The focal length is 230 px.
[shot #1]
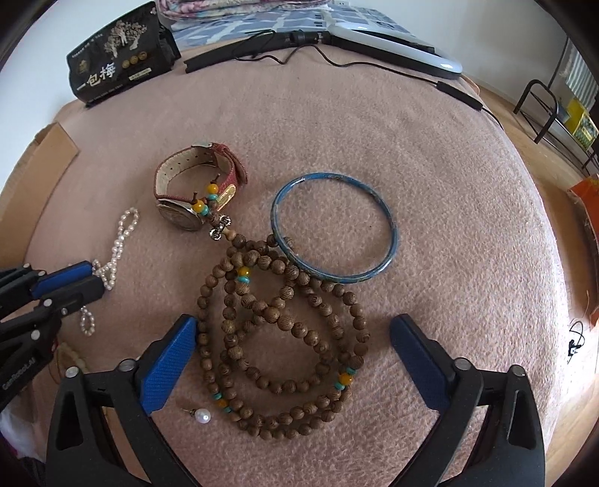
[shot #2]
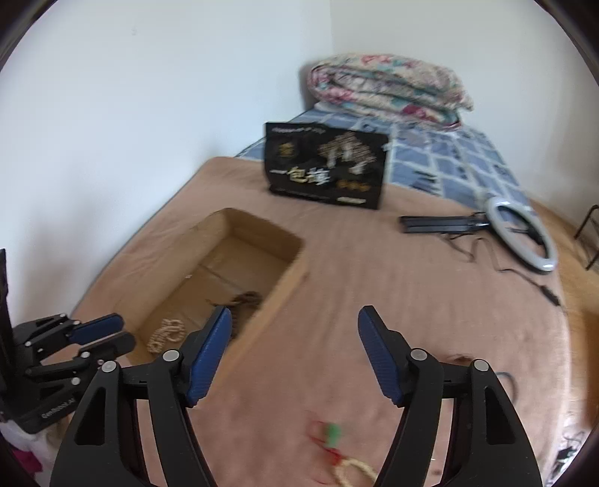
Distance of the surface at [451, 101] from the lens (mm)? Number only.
637

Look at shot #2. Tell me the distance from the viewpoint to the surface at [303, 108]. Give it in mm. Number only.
971

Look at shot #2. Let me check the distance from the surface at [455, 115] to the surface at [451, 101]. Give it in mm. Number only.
71

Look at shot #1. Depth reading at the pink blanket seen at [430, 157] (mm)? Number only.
145

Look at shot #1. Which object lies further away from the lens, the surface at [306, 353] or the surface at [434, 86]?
surface at [434, 86]

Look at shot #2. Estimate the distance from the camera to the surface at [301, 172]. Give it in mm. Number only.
416

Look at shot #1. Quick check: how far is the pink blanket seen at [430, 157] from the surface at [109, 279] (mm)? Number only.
246

